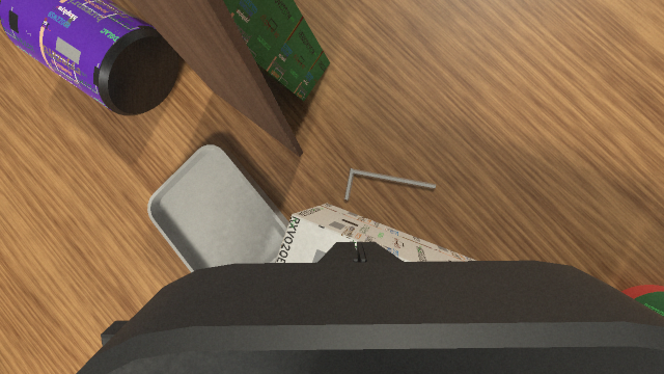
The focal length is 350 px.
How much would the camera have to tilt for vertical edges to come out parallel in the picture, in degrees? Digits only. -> 79
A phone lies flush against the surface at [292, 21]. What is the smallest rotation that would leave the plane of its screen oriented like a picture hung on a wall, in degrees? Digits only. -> 0
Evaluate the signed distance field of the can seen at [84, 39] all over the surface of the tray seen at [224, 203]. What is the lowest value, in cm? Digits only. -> 5.4
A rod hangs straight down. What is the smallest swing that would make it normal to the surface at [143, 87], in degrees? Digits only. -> 90
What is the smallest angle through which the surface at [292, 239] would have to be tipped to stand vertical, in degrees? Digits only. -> 90
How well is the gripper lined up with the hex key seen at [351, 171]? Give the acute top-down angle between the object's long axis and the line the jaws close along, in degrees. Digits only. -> 11
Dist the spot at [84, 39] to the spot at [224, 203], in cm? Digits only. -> 15.4
